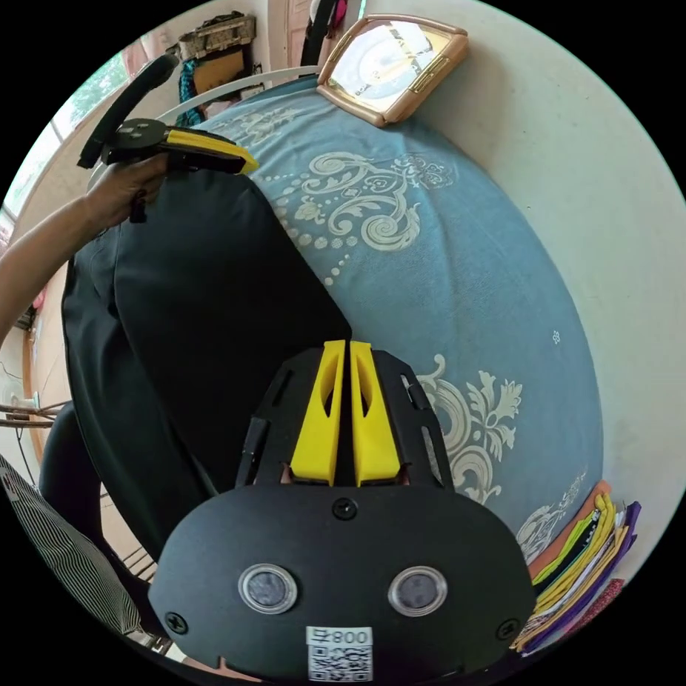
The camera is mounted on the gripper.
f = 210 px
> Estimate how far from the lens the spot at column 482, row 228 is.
about 12.1 in
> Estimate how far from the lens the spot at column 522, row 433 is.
about 9.8 in
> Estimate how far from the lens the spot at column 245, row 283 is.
about 10.2 in
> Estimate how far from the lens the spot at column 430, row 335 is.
about 10.6 in
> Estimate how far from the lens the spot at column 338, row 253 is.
about 11.2 in
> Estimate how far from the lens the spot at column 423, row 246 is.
about 11.5 in
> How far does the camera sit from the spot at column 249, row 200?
about 11.1 in
